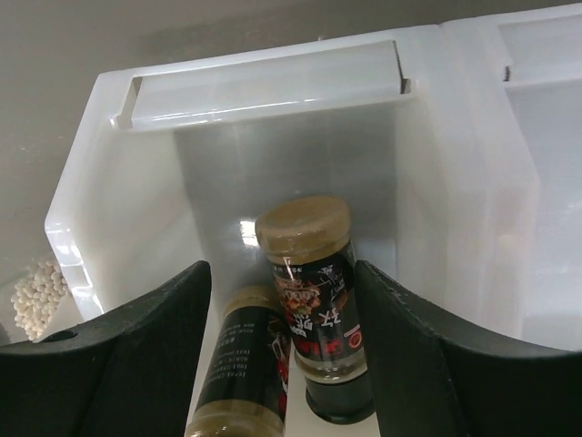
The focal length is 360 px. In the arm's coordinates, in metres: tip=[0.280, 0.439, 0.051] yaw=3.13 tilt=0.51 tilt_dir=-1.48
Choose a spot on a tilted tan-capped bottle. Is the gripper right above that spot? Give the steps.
Tilted tan-capped bottle: pixel (310, 264)
Going straight down, the gripper lands at: (281, 269)
Gap right in the picture ≈ 0.012 m
Gap up in the picture ≈ 0.007 m
Picture right, in the arm's axes = (cos(yaw), sin(yaw)) = (cos(3.13), sin(3.13)) = (-1.000, 0.012)
Picture up, in the arm's axes = (-sin(yaw), cos(yaw)) = (-0.012, -1.000)
Move = gap right × picture right + gap up × picture up = 0.012 × (-1.000, 0.012) + 0.007 × (-0.012, -1.000) = (-0.012, -0.007) m
Goal = tip + move = (0.280, 0.439) + (-0.012, -0.007) = (0.268, 0.432) m
Distance to move = √((-0.012)² + (-0.007)²) = 0.014 m
Lined up (within 0.02 m)? 0.014 < 0.02, so yes
